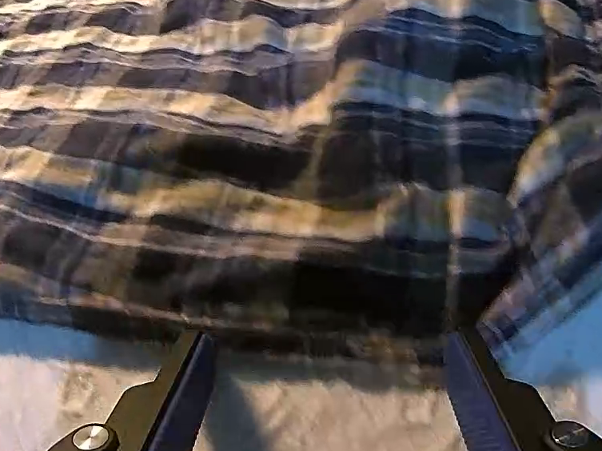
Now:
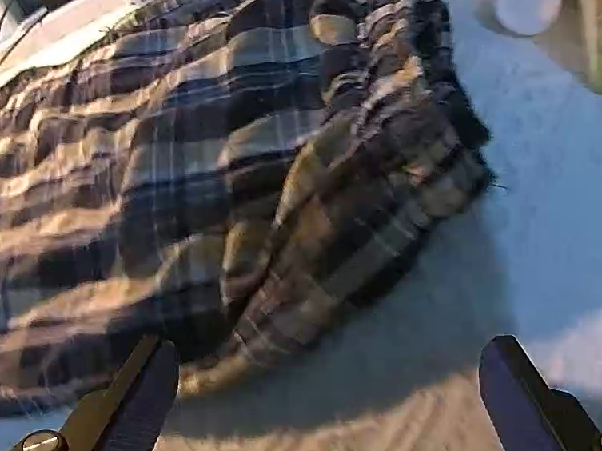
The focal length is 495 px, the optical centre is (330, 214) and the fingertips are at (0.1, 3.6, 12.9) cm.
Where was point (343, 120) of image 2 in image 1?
[587, 118]
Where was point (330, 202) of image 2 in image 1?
[582, 203]
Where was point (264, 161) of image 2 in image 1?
[491, 122]
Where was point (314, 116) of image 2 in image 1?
[536, 94]
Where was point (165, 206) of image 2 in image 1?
[388, 137]
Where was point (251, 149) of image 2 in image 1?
[480, 106]
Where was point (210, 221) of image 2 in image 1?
[432, 172]
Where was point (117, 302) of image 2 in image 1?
[306, 230]
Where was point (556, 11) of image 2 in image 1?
out of view
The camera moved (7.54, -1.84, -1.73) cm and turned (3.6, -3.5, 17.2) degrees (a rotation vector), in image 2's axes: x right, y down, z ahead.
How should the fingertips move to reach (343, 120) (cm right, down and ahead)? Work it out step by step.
Match in image 1: (587, 118)
Lens distortion: too large to triangulate
Estimated depth ≈ 15.0 cm
Right of the camera = (x - centre x) · depth / focal length = (343 - 330) · 15.0 / 495 = 0.4 cm
Down from the camera = (y - centre y) · depth / focal length = (120 - 214) · 15.0 / 495 = -2.8 cm
Offset = (right, down, depth) - fingertips = (0.4, -2.8, 15.0) - (0.1, 3.6, 12.9) = (0.3, -6.4, 2.1) cm
Between the fingers? no
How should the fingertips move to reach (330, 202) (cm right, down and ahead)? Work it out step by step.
Match in image 1: (582, 203)
Lens distortion: too large to triangulate
Estimated depth ≈ 13.5 cm
Right of the camera = (x - centre x) · depth / focal length = (330 - 330) · 13.5 / 495 = 0.0 cm
Down from the camera = (y - centre y) · depth / focal length = (202 - 214) · 13.5 / 495 = -0.3 cm
Offset = (right, down, depth) - fingertips = (0.0, -0.3, 13.5) - (0.1, 3.6, 12.9) = (-0.1, -3.9, 0.6) cm
Between the fingers? no
